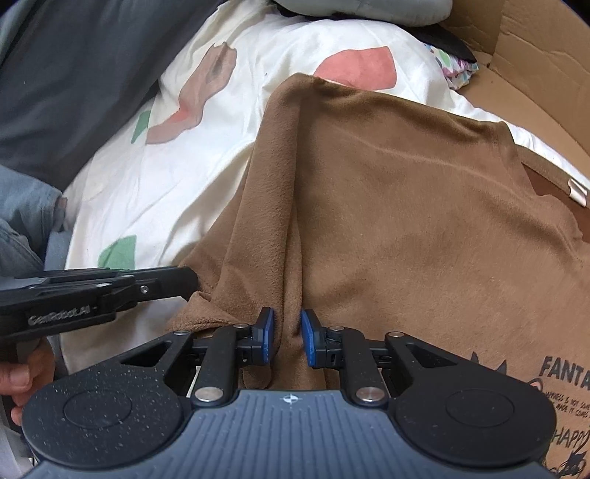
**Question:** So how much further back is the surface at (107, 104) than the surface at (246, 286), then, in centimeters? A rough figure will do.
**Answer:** Approximately 11 cm

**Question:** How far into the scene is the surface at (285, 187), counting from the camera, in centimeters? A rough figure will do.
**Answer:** Approximately 17 cm

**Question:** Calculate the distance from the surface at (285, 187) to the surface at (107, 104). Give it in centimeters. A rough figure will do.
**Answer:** Approximately 30 cm

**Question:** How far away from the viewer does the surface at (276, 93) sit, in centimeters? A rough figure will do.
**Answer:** Approximately 19 cm

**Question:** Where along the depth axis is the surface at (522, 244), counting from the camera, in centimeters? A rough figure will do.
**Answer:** Approximately 15 cm

